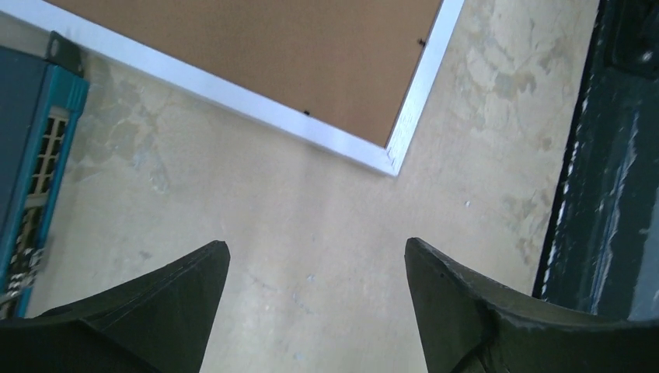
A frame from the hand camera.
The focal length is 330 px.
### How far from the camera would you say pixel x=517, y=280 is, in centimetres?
33.9 cm.

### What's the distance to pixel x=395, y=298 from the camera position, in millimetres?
313 mm.

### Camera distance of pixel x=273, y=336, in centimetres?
29.1 cm.

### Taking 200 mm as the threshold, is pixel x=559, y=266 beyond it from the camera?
Yes.

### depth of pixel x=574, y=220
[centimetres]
34.5 cm.

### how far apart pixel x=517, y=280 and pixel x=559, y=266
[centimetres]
4.8 cm.

